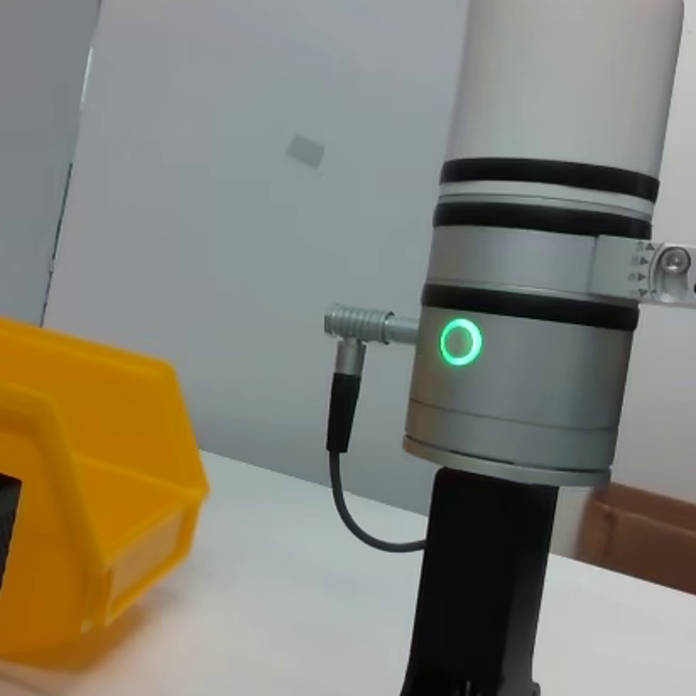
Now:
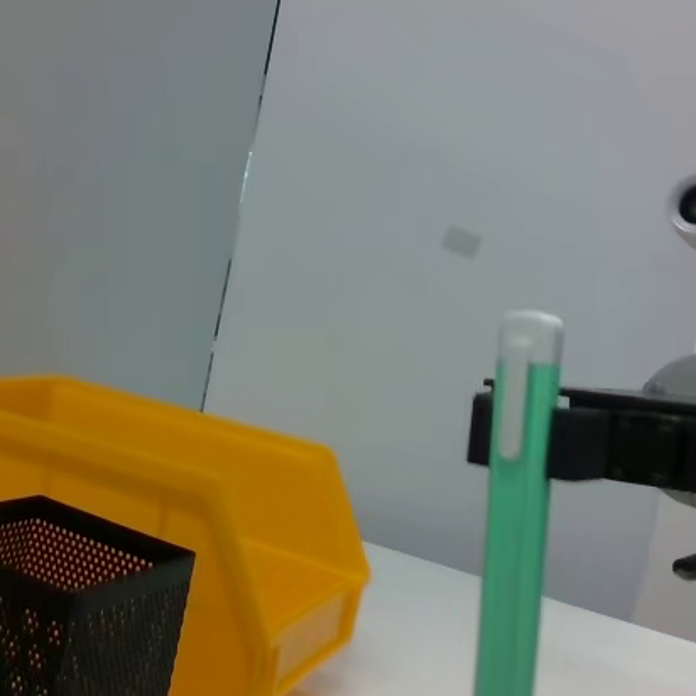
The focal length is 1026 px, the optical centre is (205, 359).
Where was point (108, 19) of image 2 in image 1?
out of view
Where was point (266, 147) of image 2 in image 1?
[108, 45]
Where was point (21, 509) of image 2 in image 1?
out of view
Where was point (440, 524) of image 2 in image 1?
[279, 433]
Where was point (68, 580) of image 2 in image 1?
out of view
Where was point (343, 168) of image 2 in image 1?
[188, 70]
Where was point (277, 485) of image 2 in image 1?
[116, 402]
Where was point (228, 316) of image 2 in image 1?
[70, 224]
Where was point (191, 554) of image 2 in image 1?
[17, 483]
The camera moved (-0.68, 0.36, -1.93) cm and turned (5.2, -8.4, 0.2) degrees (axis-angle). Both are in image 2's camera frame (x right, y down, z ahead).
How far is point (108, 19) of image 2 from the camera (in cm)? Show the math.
In image 1: out of view, so can't triangulate
Estimated depth ≈ 70.4 cm
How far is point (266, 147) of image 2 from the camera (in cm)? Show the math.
In image 1: (108, 45)
Lens distortion: small
With the camera's turn undone = (108, 45) rotated by (-5.2, 8.4, -0.2) degrees = (258, 145)
Disparity in x = 258 - 266 = -8 px, too small to triangulate
Estimated depth ≈ 94.6 cm
